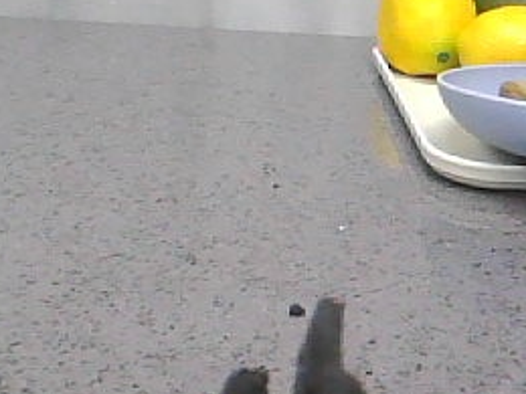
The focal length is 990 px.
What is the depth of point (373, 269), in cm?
38.0
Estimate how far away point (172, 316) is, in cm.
33.6
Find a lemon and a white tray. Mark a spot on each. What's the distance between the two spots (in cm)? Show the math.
Lemon: pixel (425, 5), depth ~ 62.6 cm
White tray: pixel (456, 152), depth ~ 50.5 cm
Gap across the image ~ 10.1 cm
Depth gap = 62.6 - 50.5 = 12.1 cm
Total distance = sqrt(gap across the image**2 + depth gap**2) = sqrt(10.1**2 + 12.1**2) = 15.8 cm
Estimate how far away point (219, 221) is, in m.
0.417
